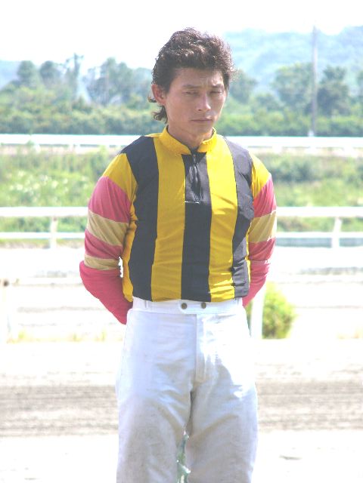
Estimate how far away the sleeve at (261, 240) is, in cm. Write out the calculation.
Endpoints: (267, 180), (255, 295)
Physical span: about 27.6 cm
Span in the image = sqrt((267 - 255)^2 + (295 - 180)^2) = 116 px
Focal length: about 3250 px
Distance = focal length * physical span / span in the image = 3250 * 27.6 / 116 = 773.3 cm
